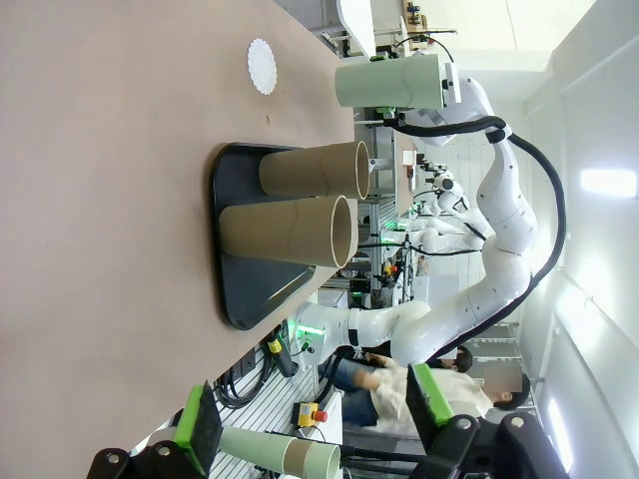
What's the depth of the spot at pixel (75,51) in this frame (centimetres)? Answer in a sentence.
In camera coordinates, the spot at pixel (75,51) has a depth of 22.4 centimetres.
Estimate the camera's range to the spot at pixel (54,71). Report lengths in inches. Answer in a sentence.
The spot at pixel (54,71) appears at a camera distance of 8.2 inches.
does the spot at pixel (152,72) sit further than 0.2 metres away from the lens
yes
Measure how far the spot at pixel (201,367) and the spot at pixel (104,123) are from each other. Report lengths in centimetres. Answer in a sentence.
Taking depth into account, the spot at pixel (201,367) and the spot at pixel (104,123) are 30.0 centimetres apart.
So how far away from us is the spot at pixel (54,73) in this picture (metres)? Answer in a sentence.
The camera sees the spot at pixel (54,73) at a depth of 0.210 metres.
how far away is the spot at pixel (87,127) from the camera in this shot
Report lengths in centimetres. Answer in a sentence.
In this image, the depth of the spot at pixel (87,127) is roughly 25.2 centimetres.
